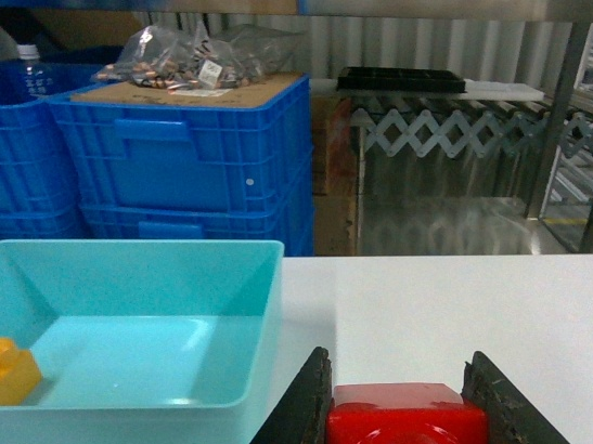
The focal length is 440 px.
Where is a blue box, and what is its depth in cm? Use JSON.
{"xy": [169, 157], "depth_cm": 63.3}
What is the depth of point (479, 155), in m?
1.550
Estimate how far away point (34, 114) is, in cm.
60.2
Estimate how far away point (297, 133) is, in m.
0.831
